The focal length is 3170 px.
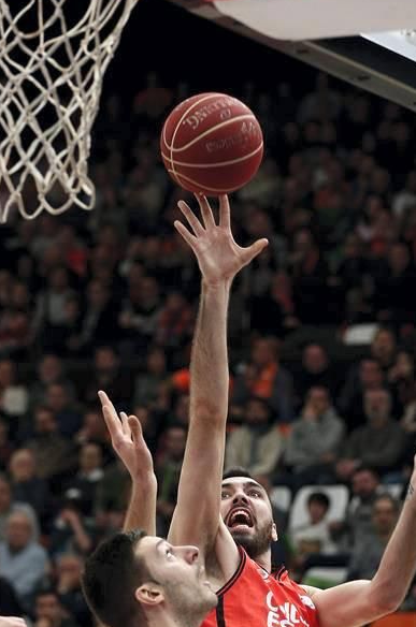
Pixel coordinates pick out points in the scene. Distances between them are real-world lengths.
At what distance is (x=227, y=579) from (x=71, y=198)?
8.18 ft

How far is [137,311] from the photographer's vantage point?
29136 mm

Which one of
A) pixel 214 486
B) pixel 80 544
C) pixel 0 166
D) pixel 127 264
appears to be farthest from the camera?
pixel 127 264

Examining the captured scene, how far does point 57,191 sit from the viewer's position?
107ft

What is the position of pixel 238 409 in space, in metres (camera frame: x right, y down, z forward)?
(0.24, 0.76, 25.15)

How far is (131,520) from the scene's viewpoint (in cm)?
961

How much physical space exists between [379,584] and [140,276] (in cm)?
1937

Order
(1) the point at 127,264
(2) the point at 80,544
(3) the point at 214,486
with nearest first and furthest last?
1. (3) the point at 214,486
2. (2) the point at 80,544
3. (1) the point at 127,264

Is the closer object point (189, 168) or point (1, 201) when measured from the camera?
point (189, 168)

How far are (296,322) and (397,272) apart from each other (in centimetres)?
124

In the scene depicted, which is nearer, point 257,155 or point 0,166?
point 257,155

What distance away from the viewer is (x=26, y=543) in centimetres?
2364

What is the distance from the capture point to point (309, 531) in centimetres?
2222

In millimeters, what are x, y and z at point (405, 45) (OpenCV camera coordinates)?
(666, -903, 10698)

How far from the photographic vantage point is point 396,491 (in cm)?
2217

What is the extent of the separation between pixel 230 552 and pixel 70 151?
9.65 feet

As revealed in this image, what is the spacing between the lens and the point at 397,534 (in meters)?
10.1

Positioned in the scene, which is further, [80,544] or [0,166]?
[80,544]

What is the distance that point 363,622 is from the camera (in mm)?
10252

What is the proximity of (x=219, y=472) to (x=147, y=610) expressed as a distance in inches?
54.0

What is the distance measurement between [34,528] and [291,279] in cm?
511

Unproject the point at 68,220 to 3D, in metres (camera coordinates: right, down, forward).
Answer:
(-1.45, -0.96, 32.90)

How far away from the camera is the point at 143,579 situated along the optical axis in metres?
7.75
